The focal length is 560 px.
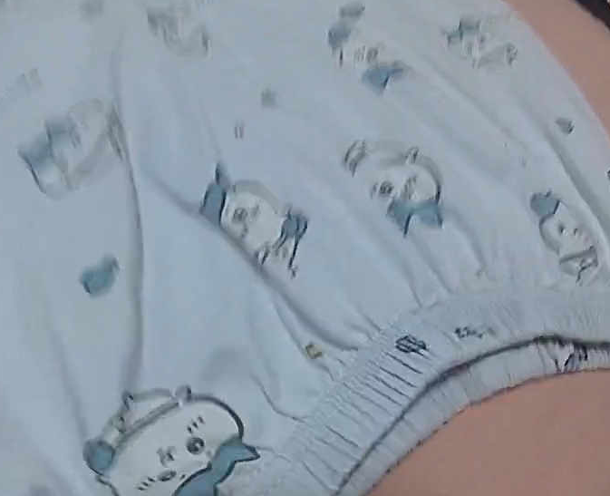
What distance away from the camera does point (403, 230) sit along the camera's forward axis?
0.156m

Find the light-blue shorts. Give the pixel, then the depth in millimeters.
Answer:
[149,187], 147 millimeters

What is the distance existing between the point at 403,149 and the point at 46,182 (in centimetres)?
10.6

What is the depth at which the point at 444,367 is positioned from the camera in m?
0.136

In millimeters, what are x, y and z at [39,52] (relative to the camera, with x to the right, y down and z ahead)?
(-85, -73, 171)

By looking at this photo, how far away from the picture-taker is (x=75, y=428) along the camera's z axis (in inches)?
4.42

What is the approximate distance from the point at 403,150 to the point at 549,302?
0.062 meters

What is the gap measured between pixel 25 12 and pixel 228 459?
7.02 inches

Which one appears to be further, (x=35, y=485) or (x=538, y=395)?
(x=538, y=395)

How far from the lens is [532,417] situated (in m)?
0.142

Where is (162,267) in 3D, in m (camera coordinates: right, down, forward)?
(-0.035, 0.005, 0.136)

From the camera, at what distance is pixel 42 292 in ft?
0.417

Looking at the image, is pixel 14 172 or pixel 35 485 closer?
pixel 35 485

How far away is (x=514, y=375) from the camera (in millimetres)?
144

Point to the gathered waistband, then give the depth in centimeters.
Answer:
(384, 377), 13.1 centimeters

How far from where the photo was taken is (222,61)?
0.583 feet

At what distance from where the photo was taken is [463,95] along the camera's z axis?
19.2 cm

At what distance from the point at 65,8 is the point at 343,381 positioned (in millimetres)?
165
